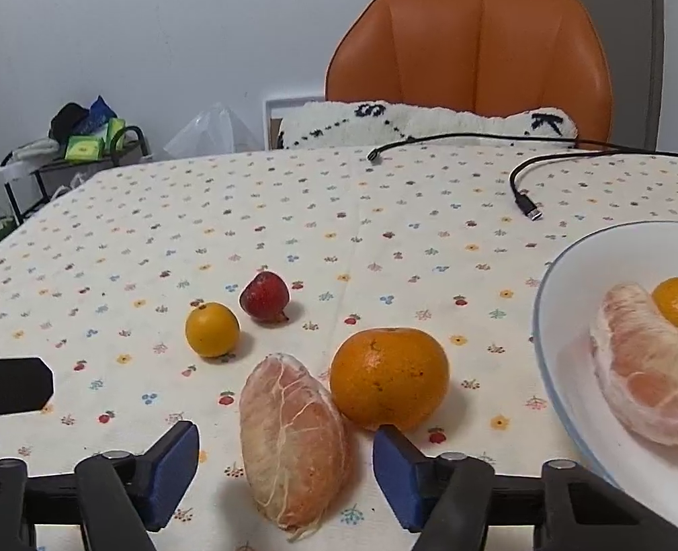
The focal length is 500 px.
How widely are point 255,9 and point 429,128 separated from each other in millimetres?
1102

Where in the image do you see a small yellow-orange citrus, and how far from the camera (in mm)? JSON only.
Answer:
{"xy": [212, 328], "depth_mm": 222}

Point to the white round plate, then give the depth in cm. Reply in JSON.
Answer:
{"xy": [627, 252], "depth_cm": 21.7}

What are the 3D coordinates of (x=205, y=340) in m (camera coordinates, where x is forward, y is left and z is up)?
(0.222, 0.060, -0.029)

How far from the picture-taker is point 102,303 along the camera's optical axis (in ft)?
0.92

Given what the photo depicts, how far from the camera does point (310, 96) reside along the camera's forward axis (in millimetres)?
1618

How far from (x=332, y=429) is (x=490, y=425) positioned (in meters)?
0.06

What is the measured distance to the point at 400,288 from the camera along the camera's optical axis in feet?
0.86

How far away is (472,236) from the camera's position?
30.5cm

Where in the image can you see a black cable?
(527, 204)

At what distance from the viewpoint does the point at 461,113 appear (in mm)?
735

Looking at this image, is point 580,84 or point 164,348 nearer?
point 164,348

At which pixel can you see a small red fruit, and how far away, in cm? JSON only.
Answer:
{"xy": [264, 296], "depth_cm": 24.0}

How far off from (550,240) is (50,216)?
0.42 m

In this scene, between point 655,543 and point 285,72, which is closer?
point 655,543

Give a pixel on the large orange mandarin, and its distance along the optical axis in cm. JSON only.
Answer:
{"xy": [390, 378], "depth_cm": 16.5}

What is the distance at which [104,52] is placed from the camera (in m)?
1.62

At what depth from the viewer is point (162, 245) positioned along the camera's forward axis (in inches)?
13.13

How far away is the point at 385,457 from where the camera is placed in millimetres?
118

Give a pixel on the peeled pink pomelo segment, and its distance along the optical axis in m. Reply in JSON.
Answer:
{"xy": [294, 449], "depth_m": 0.160}

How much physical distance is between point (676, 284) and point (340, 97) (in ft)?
2.34

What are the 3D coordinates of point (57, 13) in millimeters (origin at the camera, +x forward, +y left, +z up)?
(1542, 1057, 1057)
